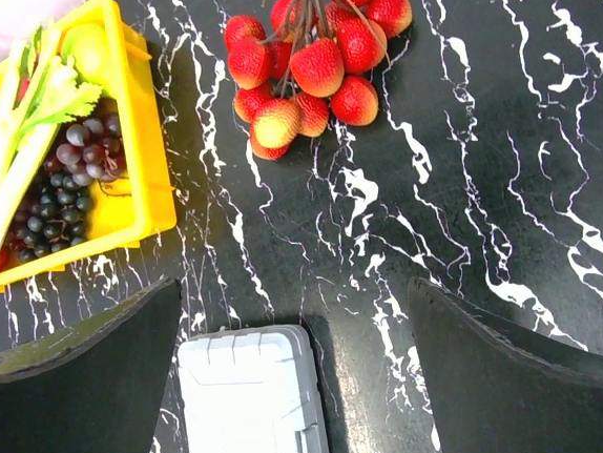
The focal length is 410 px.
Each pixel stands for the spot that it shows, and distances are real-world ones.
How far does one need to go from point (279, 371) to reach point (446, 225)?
0.172 metres

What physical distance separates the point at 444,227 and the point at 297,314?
0.146 m

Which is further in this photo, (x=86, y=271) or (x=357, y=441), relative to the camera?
(x=86, y=271)

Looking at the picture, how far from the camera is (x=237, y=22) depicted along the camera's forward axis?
0.348 m

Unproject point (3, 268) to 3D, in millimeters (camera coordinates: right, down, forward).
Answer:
(-358, 50, 485)

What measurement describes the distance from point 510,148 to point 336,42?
15.1 cm

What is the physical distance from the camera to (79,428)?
0.262 feet

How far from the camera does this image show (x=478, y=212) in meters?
0.309

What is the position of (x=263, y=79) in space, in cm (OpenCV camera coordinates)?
(-3.1, -11.9, 33.4)

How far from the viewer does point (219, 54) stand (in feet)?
1.368

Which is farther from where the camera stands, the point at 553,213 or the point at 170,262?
the point at 170,262

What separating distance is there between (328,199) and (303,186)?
2.7 cm

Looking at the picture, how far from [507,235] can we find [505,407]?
24.8 cm

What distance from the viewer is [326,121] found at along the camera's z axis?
344 mm

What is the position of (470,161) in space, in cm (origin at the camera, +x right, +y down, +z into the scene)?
(12.8, -4.9, 31.4)

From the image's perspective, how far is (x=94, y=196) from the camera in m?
0.475

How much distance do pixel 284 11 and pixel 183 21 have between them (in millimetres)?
168

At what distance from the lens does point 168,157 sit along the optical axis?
43.7 cm

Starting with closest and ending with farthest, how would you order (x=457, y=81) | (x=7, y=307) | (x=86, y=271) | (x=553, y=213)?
1. (x=553, y=213)
2. (x=457, y=81)
3. (x=86, y=271)
4. (x=7, y=307)

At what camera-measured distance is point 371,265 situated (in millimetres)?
341

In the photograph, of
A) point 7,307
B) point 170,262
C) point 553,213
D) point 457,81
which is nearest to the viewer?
point 553,213

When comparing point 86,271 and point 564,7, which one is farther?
point 86,271

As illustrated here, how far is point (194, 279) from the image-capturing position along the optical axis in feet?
1.363
